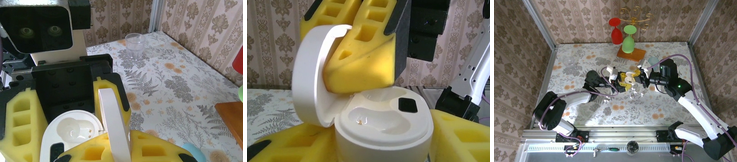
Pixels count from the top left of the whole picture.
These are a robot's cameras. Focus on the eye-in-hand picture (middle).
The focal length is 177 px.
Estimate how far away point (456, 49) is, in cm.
70.5
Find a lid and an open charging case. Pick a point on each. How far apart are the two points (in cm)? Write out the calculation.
Lid: at (313, 73), depth ≈ 6.1 cm
Open charging case: at (385, 127), depth ≈ 6.5 cm
Difference in the image plane ≈ 3.2 cm
Depth difference = 6.5 - 6.1 = 0.4 cm
Total distance = √(difference in the image plane² + depth difference²) = √(3.2² + 0.4²) = 3.2 cm
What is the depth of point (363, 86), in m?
0.084
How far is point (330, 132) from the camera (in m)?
0.067
